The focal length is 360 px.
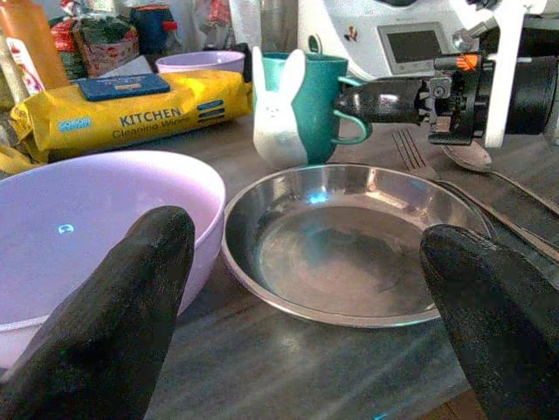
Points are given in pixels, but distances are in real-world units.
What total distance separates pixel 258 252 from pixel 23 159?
0.663 ft

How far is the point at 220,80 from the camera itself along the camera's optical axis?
0.408 m

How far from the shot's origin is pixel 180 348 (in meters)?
0.158

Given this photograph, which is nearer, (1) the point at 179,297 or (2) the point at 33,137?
(1) the point at 179,297

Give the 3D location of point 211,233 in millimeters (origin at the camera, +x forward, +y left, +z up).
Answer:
(157, 31, -11)

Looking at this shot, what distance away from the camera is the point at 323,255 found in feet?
0.723

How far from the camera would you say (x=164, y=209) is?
92 millimetres

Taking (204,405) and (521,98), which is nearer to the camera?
(204,405)

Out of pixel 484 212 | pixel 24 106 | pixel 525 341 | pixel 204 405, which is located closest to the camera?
pixel 525 341

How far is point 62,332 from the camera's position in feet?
0.183

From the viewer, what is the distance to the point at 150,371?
7.3cm

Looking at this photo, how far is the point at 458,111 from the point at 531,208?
8.5cm

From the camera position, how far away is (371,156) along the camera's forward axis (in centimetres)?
31.1

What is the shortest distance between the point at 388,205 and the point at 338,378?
0.468 feet

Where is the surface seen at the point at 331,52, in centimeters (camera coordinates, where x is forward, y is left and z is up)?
(53.0, -7.5, 23.7)

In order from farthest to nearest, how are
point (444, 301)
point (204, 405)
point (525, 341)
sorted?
point (204, 405) → point (444, 301) → point (525, 341)

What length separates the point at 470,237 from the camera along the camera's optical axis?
0.085 metres

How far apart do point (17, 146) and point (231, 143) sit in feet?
0.675

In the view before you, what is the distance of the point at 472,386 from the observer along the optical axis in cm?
7.7

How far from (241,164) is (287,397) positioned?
0.229 m

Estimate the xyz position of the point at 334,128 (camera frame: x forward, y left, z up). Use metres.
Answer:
(0.285, -0.042, 0.066)

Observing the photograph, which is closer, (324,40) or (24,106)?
(24,106)

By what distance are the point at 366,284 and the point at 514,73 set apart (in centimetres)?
14.8
